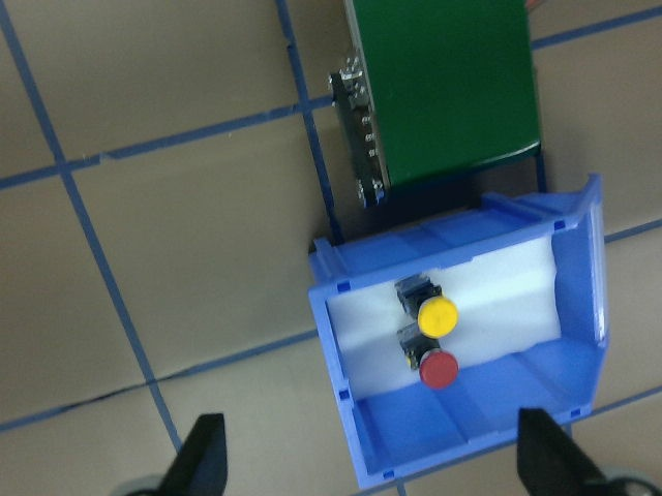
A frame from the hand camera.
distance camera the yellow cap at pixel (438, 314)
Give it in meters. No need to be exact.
Approx. 0.47 m
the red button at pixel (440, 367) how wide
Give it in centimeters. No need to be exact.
Approx. 4 cm
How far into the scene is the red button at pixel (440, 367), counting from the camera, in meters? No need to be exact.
Approx. 0.49 m
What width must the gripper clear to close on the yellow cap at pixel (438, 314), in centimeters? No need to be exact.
Approx. 4 cm
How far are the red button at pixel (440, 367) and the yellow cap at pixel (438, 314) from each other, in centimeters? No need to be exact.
Approx. 6 cm
